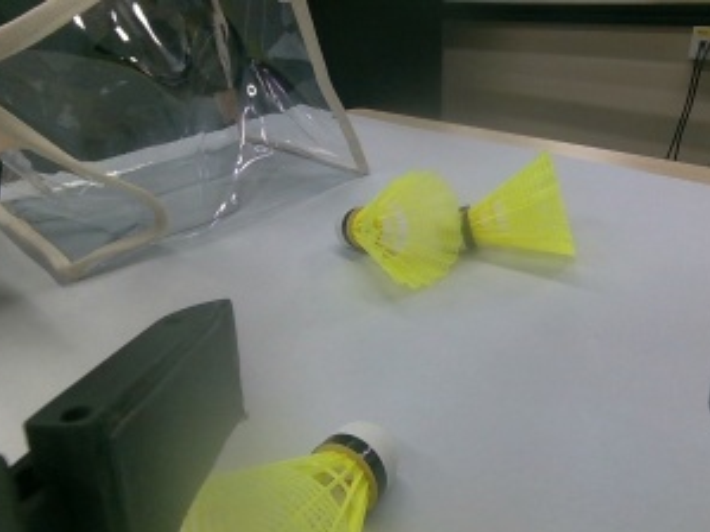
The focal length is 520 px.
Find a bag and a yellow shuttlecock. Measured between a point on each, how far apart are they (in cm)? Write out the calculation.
Bag: at (131, 77), depth: about 31.2 cm
Yellow shuttlecock: at (402, 229), depth: about 29.8 cm
Offset across the image: about 19.1 cm
Depth offset = 31.2 - 29.8 = 1.4 cm
Distance = sqrt(offset across the image^2 + depth offset^2) = sqrt(19.1^2 + 1.4^2) = 19.2 cm
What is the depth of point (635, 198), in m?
0.383
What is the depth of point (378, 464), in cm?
16.4
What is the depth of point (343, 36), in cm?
107.8
